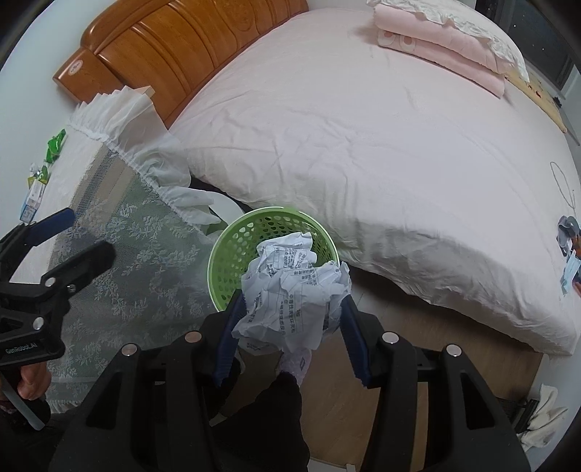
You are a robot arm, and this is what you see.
Prompt: How far does the camera sit from the crumpled printed paper @ (290,283) (centimeters)?
Response: 9.2cm

Prompt: what depth is the basket @ (236,239) at
(in centimeters)
Response: 49.5cm

Prompt: Please report the distance between the lens and the surface at (341,104). (in centimeters)
Response: 55.8cm

Prompt: distance camera the surface at (116,344)
(in centimeters)
Response: 33.8cm

Prompt: Of the surface at (319,189) and the surface at (264,387), which is a longer way from the camera?
Response: the surface at (264,387)

